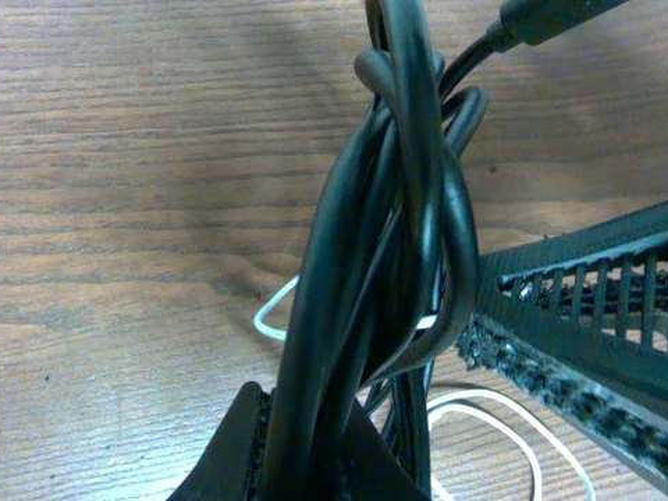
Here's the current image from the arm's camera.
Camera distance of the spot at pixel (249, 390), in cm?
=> 8.6
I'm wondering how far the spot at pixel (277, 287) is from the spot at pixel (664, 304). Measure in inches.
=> 6.2
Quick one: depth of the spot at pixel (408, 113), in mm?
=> 72
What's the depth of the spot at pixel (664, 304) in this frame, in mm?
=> 121
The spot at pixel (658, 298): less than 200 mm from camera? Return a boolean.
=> True
